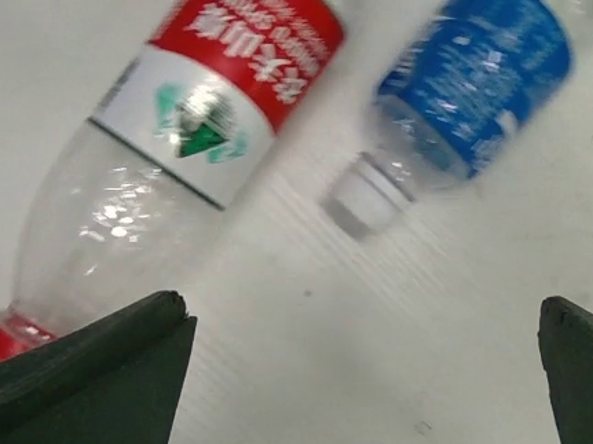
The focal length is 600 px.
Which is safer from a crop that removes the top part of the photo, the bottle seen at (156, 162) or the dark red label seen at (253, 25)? the bottle
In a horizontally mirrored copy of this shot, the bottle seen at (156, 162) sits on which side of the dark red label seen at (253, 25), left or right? right
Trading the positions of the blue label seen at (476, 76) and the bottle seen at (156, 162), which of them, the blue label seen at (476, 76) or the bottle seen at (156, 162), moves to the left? the blue label
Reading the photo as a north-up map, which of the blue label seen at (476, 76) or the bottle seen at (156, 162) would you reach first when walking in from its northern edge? the blue label
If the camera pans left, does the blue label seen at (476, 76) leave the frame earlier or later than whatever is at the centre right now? earlier
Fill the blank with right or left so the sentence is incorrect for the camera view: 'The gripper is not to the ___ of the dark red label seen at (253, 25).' right
